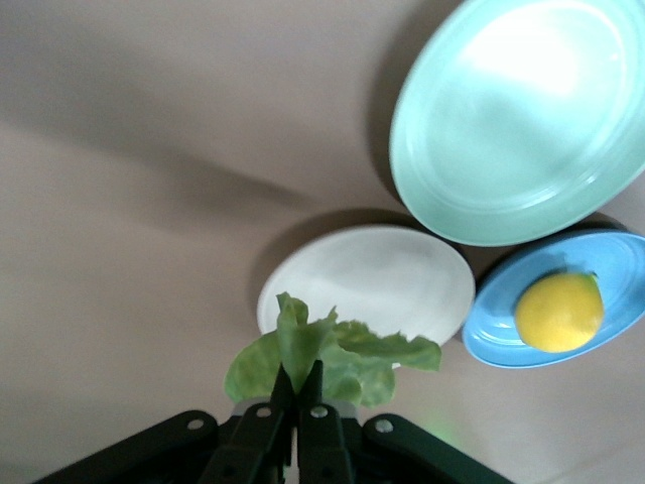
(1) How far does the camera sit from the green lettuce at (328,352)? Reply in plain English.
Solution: It's roughly 157 millimeters from the lens.
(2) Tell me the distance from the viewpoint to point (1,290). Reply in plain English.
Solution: I'd say 332 millimeters.
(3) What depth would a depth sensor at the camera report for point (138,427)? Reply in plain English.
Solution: 494 millimeters from the camera.
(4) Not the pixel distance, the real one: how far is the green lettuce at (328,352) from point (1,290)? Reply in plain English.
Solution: I'd say 329 millimeters.
